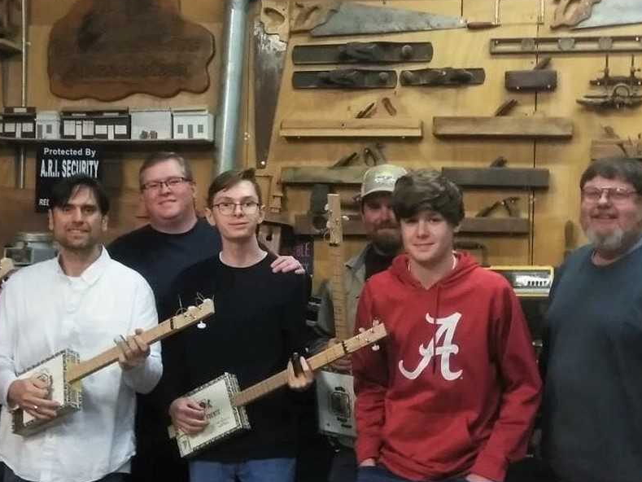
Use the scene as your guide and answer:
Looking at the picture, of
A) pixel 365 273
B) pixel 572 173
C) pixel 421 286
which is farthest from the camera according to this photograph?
pixel 572 173

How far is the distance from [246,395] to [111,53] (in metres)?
2.67

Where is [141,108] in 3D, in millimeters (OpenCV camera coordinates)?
(-877, -645, 4623)

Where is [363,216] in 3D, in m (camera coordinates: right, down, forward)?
(0.14, -0.08, 3.16)

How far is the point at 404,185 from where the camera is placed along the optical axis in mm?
2411

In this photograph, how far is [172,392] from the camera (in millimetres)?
2850

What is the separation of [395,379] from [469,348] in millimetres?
218

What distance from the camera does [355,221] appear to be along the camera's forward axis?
4312mm

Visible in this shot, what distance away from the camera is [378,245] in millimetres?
2976

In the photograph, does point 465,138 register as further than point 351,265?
Yes

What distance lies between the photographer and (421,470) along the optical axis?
232cm

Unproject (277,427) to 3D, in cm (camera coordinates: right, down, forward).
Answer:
(-13, 55, 277)

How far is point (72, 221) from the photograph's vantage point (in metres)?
2.74

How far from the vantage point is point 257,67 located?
15.1 ft

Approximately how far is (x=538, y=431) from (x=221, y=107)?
2503 millimetres

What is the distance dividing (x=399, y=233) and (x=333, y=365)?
47 cm

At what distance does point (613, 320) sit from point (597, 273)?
162 mm

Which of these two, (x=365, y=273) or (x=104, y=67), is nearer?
(x=365, y=273)

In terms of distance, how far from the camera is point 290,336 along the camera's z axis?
2795 millimetres

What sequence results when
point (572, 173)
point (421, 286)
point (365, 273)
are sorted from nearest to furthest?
point (421, 286), point (365, 273), point (572, 173)

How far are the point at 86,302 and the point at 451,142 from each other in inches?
85.8

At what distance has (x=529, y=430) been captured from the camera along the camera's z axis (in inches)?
92.8

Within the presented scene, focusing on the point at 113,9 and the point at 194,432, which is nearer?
the point at 194,432
